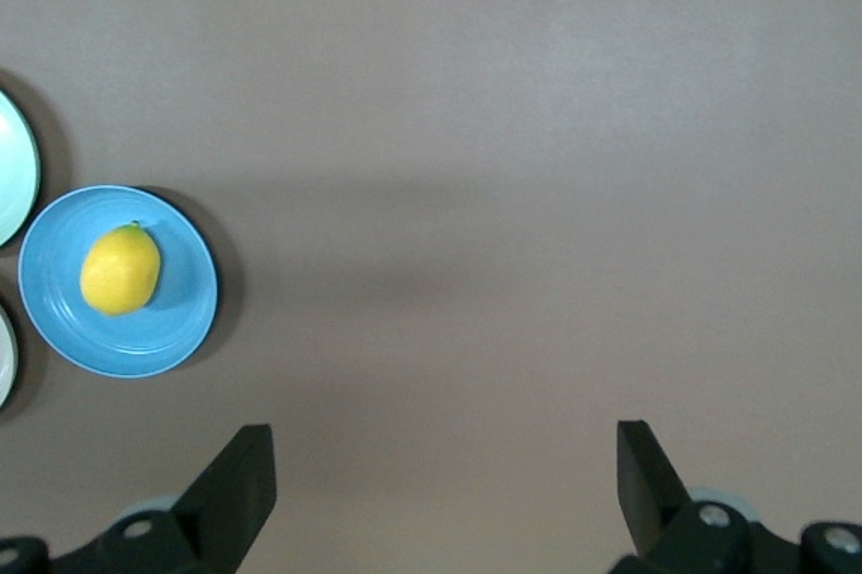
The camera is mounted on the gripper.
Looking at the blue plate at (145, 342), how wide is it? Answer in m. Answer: About 0.193 m.
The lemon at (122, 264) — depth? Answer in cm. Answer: 53.3 cm or so.
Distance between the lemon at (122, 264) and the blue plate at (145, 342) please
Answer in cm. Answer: Best guess: 10.8 cm.
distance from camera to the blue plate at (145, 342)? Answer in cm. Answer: Maybe 59.7 cm.
